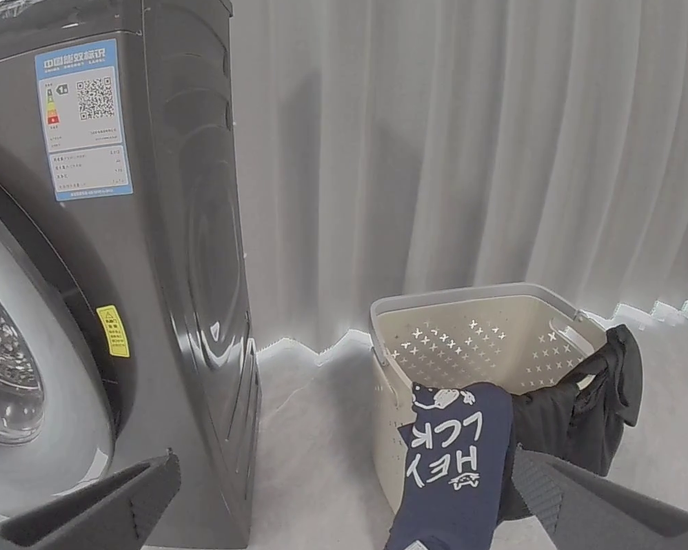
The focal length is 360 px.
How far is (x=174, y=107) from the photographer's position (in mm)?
290

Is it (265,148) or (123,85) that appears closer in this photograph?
(123,85)

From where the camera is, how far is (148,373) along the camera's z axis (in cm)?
31.0

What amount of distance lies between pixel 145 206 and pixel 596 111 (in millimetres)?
1102

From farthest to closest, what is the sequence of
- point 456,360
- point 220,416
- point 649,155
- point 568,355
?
1. point 649,155
2. point 456,360
3. point 568,355
4. point 220,416

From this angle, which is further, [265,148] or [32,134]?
[265,148]

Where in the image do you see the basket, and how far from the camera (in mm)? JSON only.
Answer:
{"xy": [483, 333], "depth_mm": 696}

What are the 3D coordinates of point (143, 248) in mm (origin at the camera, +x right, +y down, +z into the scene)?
(-156, -21, 257)

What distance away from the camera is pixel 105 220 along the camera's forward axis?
0.243 m

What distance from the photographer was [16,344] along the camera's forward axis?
272 millimetres

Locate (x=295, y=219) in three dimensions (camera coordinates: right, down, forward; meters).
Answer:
(-0.119, -0.135, 0.869)

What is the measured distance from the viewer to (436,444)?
1.245 feet

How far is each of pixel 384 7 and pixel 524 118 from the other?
44.8cm

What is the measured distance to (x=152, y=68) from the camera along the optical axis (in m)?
0.232

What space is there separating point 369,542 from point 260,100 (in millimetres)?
911

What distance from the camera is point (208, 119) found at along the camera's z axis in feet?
1.338

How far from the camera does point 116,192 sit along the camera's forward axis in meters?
0.235

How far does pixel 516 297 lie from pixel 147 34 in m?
0.704
